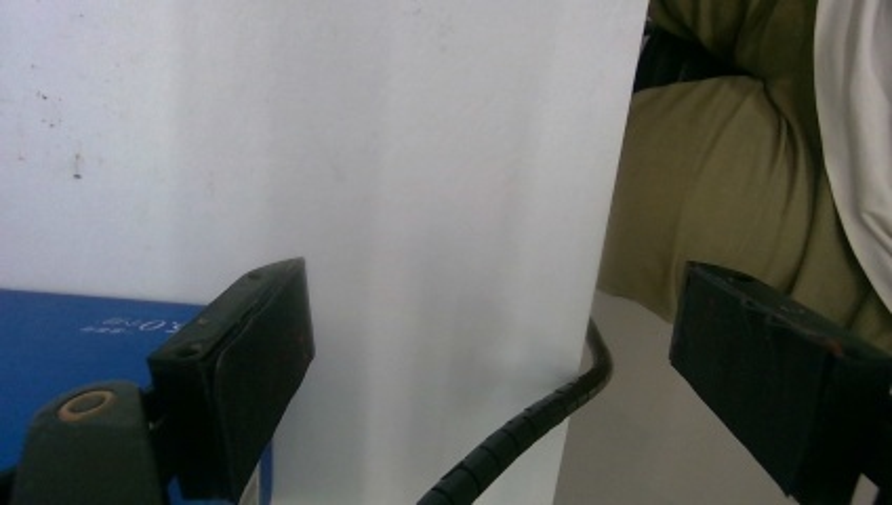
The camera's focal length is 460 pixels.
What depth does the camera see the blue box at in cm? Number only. 15.0
